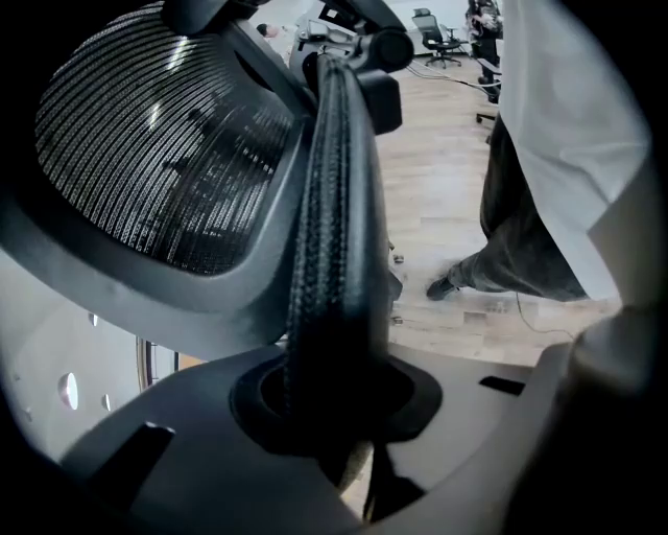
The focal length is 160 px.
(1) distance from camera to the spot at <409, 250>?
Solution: about 100.5 centimetres
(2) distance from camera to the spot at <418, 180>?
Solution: about 109.0 centimetres
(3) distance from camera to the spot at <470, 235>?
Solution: about 83.0 centimetres
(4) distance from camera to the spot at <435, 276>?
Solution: about 88.8 centimetres
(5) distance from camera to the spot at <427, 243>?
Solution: about 95.8 centimetres
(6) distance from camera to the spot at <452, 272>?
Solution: about 71.3 centimetres
